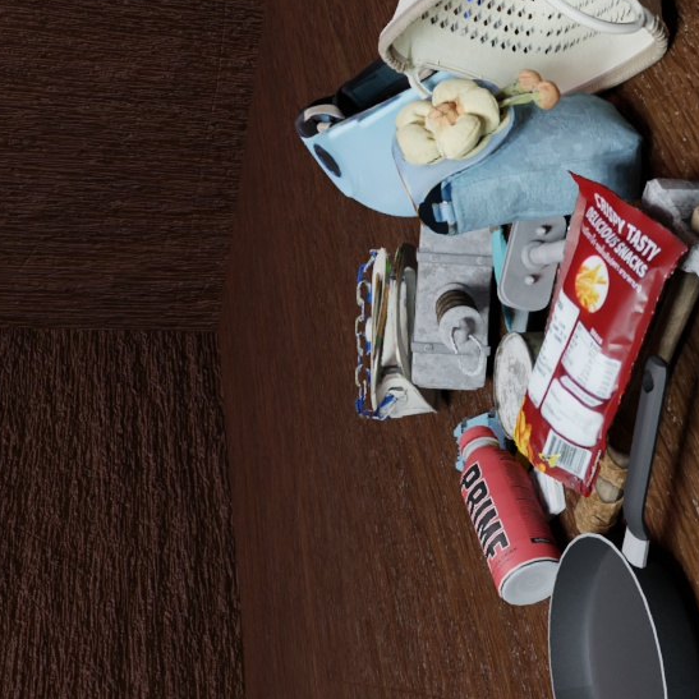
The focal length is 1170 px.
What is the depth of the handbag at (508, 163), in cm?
90.6
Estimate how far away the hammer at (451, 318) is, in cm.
109.7
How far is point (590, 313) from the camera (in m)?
0.794
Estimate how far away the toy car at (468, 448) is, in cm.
118.9
